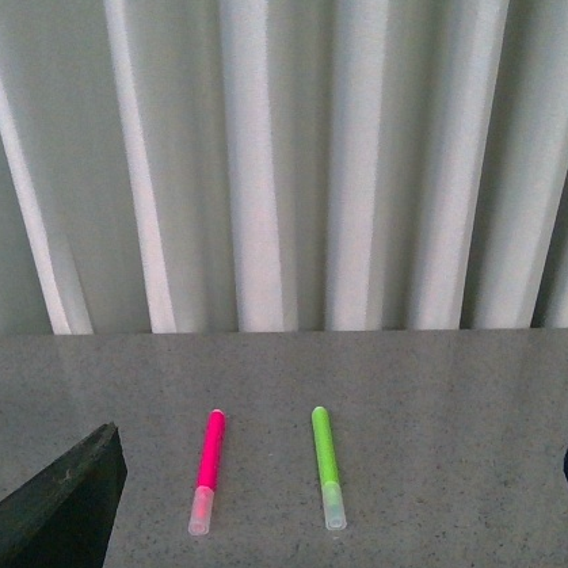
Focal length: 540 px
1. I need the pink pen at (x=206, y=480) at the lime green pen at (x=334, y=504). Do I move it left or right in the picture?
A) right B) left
A
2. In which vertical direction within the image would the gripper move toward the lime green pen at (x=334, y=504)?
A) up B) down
B
